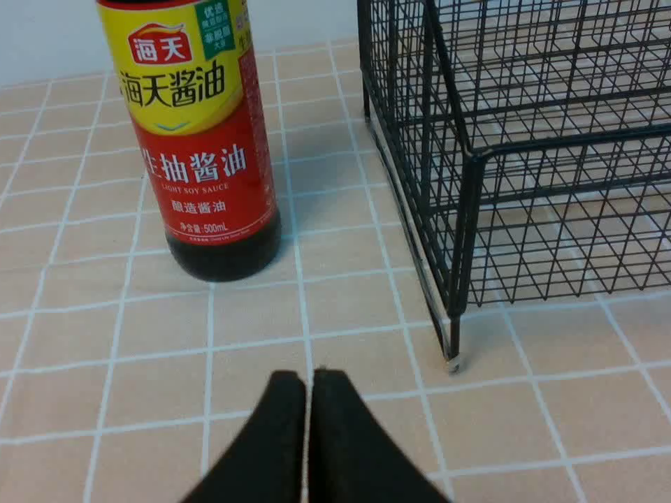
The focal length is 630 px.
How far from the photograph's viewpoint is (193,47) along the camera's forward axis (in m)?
0.25

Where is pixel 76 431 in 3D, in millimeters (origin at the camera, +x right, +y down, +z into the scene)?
(-113, 79, 269)

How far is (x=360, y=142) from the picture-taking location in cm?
44.3

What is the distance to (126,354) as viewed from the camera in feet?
0.99

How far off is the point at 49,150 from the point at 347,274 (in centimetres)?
26.3

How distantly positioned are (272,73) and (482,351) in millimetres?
331

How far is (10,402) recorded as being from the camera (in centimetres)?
28.3

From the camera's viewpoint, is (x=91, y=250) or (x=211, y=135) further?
(x=91, y=250)

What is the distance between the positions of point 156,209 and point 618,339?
26.8 cm

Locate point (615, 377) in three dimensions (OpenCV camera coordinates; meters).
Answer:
(0.120, 0.054, 0.281)

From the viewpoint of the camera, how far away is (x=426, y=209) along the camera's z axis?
11.47 inches

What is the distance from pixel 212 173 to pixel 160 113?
0.04 meters

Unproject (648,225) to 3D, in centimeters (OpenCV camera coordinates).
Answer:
(17.0, -1.4, 35.7)

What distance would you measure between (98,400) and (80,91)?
0.34 m

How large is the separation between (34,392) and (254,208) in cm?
13.6

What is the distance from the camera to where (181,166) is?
0.29 metres

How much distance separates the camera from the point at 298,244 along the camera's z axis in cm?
36.1

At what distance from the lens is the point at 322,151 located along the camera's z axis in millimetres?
436

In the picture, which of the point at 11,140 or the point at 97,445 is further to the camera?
the point at 11,140

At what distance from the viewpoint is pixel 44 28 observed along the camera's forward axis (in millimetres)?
520

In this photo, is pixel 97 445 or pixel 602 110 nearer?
pixel 97 445

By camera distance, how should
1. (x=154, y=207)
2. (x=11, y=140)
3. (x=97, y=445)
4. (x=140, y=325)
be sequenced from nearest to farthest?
(x=97, y=445) → (x=140, y=325) → (x=154, y=207) → (x=11, y=140)

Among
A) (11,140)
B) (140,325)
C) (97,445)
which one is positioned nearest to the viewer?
(97,445)
